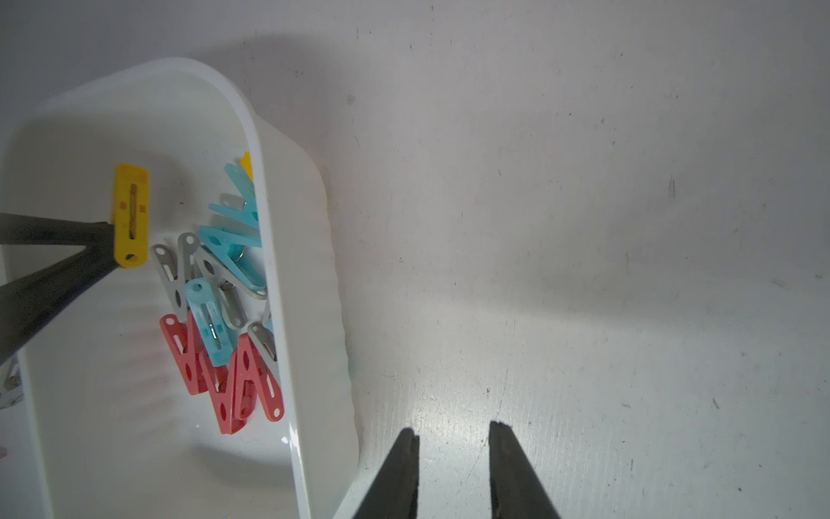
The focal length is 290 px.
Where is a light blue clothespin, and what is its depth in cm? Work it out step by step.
Pixel: (200, 294)
Edges: (193, 279), (227, 364)
Apparent size = sqrt((227 - 193)^2 + (364 - 279)^2) = 92 px
Physical size ≈ 5.4 cm
Depth = focal length * physical size / apparent size = 290 * 5.4 / 92 = 17.0 cm
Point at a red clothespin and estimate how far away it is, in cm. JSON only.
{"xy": [183, 337], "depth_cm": 19.8}
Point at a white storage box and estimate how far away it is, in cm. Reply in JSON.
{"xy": [136, 455], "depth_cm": 18.1}
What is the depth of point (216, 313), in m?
0.181
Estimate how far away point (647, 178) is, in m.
0.145
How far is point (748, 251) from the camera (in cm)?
13.7
